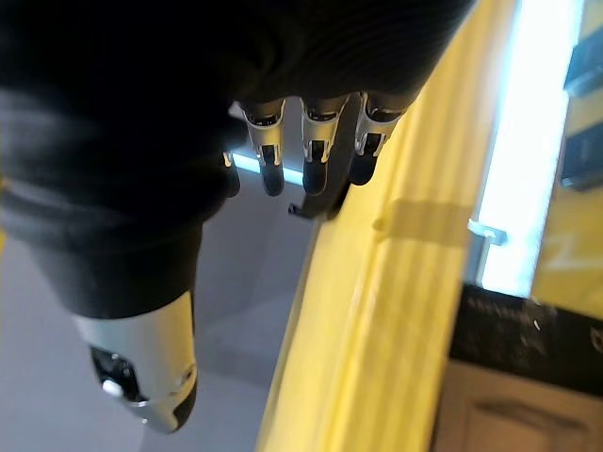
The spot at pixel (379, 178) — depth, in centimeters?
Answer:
Estimated at 22.6cm.
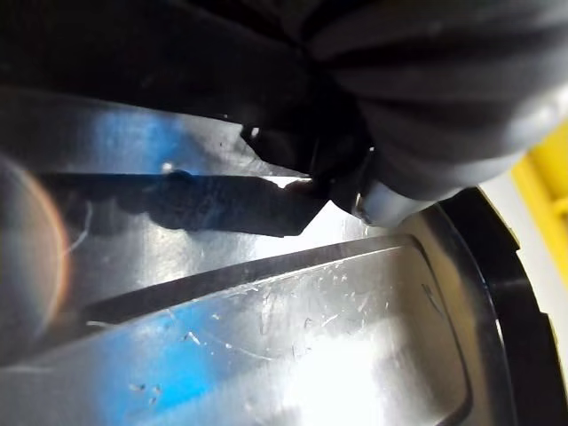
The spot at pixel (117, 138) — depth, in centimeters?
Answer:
Estimated at 9.8cm.
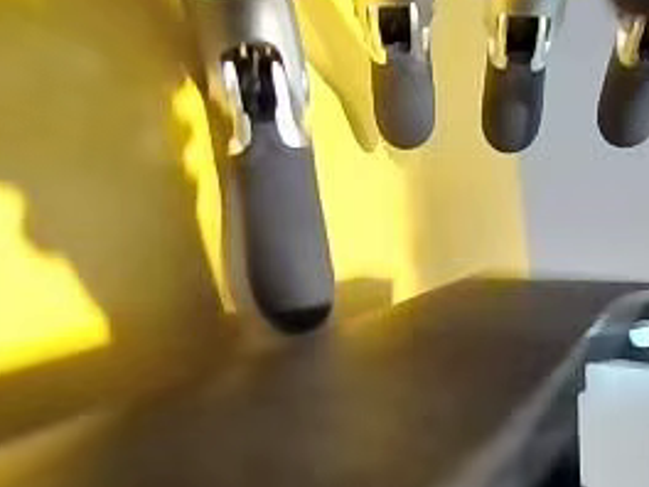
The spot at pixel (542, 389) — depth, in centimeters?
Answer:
Estimated at 9.0cm.
